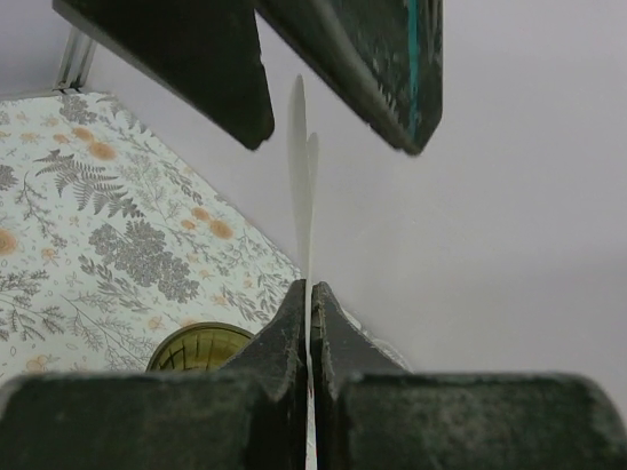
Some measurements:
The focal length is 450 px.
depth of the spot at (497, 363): 27.1 in.
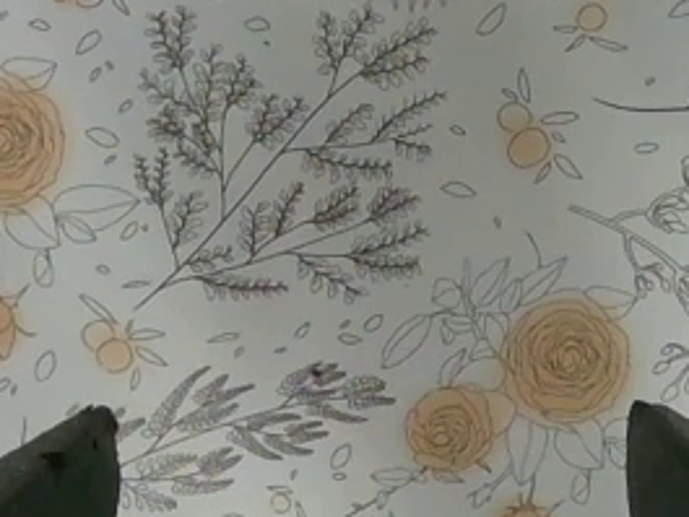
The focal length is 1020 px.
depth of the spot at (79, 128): 12.0 in.
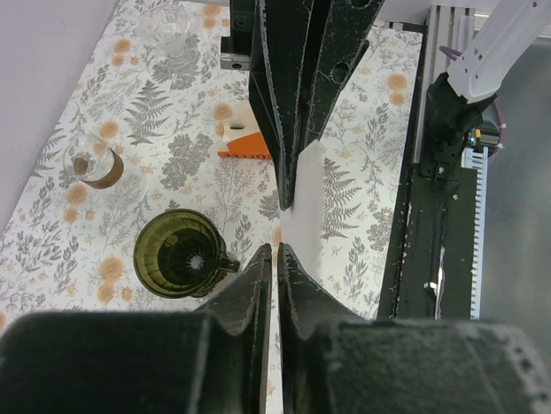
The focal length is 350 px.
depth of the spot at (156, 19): 31.5 in.
